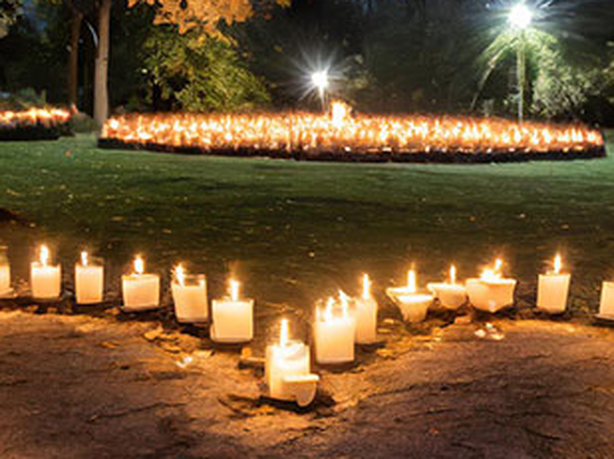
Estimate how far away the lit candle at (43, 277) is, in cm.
572.9
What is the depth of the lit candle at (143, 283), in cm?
554.1
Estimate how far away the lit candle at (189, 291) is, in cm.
527.0
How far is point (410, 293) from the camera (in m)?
5.50
